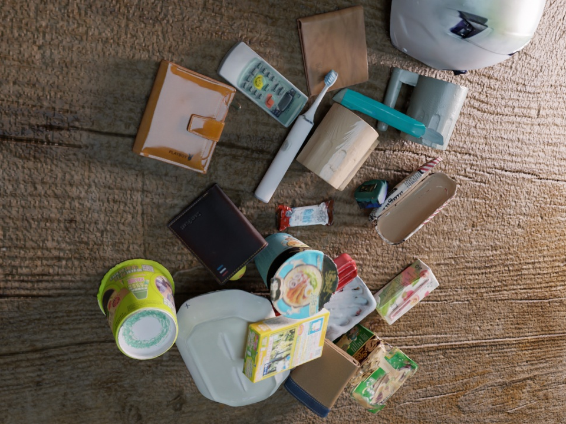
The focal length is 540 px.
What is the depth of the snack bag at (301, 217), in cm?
87.0
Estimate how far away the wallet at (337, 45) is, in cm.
80.1
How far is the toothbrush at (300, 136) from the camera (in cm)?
81.2
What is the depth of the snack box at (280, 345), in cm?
83.3
